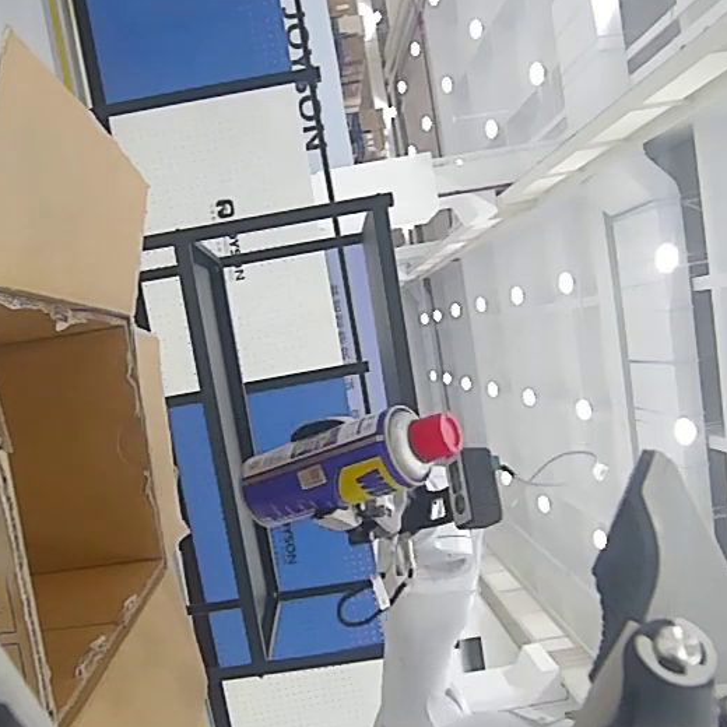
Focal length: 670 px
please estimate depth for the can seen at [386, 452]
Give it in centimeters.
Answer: The camera is 49.9cm from the can seen at [386, 452].
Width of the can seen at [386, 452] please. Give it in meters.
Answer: 0.062m, roughly.
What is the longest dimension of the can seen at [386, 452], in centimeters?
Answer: Approximately 18.6cm.
